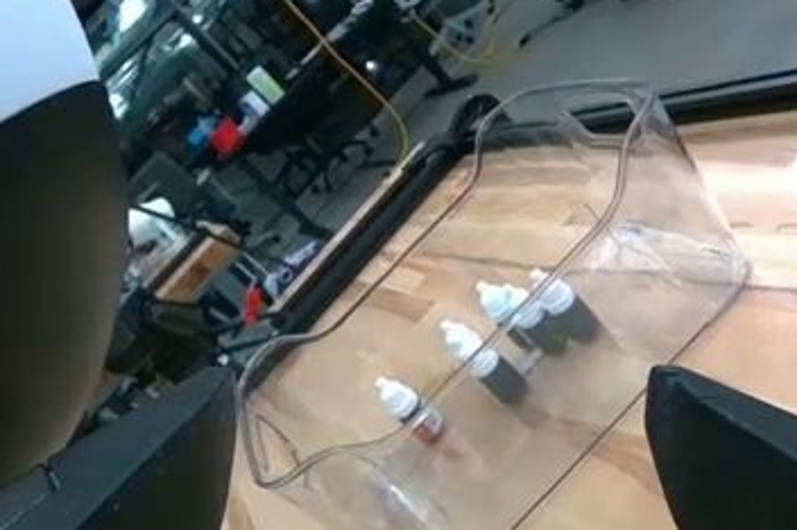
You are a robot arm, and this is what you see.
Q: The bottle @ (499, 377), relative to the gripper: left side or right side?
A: right
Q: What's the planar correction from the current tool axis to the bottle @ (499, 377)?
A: right by 5 cm, down by 14 cm
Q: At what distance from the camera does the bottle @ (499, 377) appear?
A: approximately 42 cm
